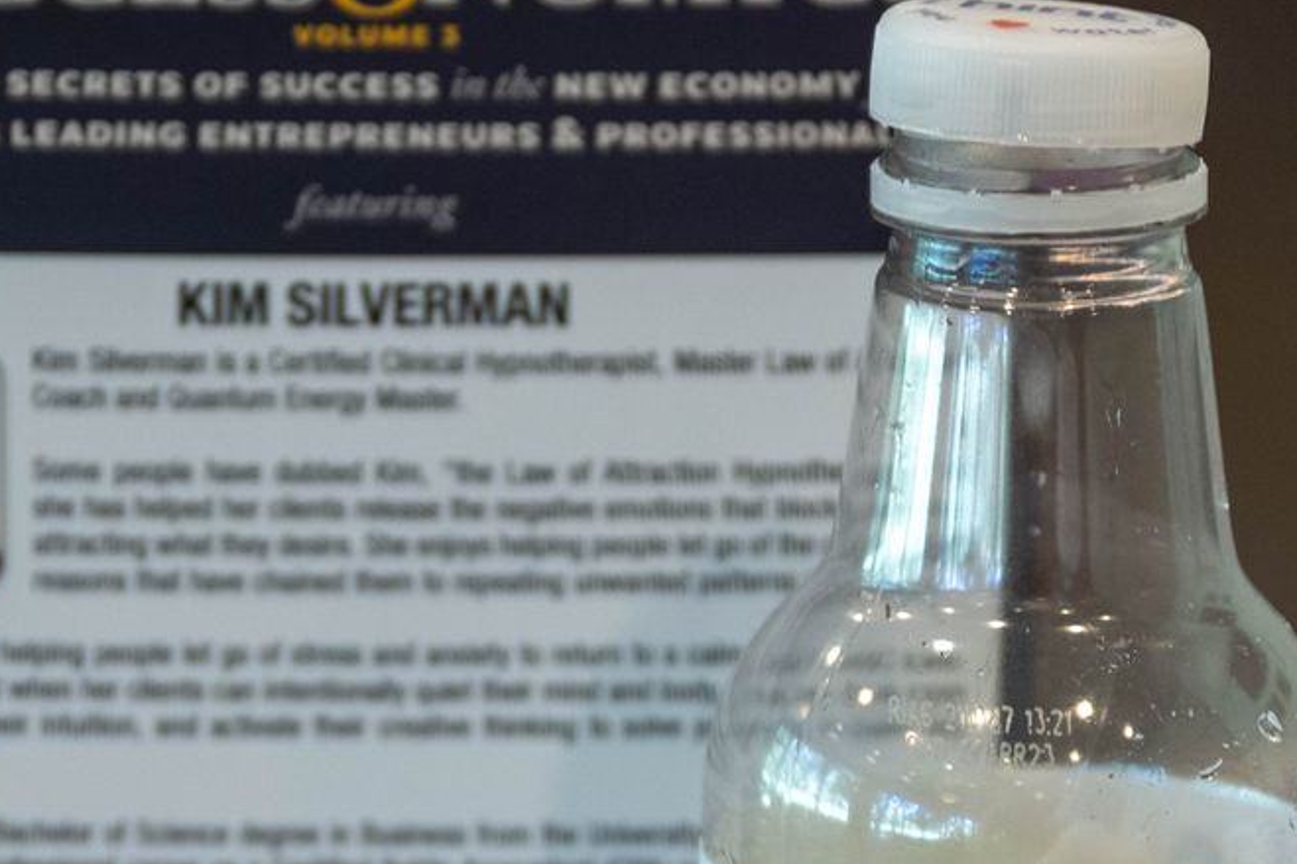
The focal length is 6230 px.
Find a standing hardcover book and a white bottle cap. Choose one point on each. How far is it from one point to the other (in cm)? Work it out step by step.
Standing hardcover book: pixel (241, 660), depth: about 73.5 cm
White bottle cap: pixel (1038, 107), depth: about 65.1 cm
Gap in the image plane: about 10.6 cm
Depth gap = 73.5 - 65.1 = 8.4 cm
Straight-line distance = sqrt(gap in the image plane^2 + depth gap^2) = sqrt(10.6^2 + 8.4^2) = 13.5 cm
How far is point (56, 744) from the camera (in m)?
0.74
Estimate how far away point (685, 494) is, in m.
0.73
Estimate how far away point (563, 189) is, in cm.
72.3
